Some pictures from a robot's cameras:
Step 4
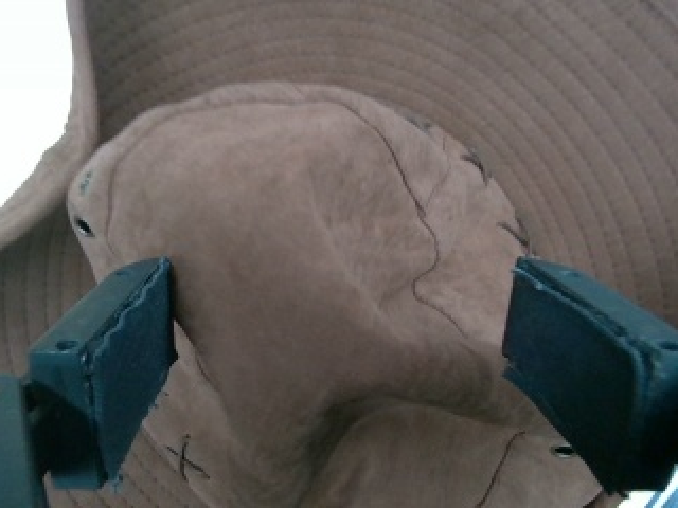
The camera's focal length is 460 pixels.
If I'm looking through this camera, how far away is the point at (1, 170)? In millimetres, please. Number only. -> 203
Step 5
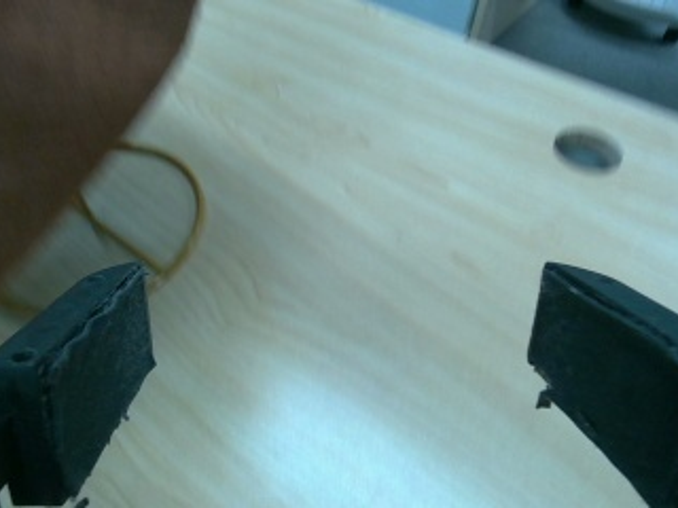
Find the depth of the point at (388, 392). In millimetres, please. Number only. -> 259
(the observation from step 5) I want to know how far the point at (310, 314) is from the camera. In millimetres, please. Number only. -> 286
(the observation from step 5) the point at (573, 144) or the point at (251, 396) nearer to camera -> point at (251, 396)
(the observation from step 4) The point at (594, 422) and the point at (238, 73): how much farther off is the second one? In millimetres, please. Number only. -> 120
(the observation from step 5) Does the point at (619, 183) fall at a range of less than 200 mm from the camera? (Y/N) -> N
